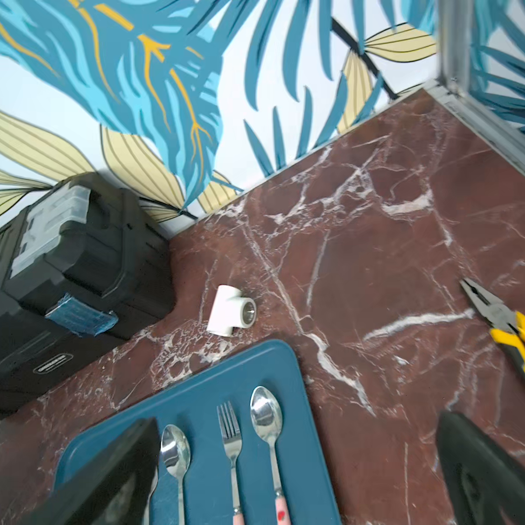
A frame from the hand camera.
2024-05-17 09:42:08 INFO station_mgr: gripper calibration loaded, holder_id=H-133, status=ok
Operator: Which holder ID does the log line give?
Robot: H-133
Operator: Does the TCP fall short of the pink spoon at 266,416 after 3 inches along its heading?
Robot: Yes
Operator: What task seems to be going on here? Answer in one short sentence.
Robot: The gripper seems to be sorting or picking up cutlery and tools on a marble-patterned surface, though it isn't holding anything yet.
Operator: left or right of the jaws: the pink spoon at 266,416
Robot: left
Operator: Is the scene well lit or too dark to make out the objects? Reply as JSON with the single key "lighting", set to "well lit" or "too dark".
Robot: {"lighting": "well lit"}
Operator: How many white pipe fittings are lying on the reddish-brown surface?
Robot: Just one
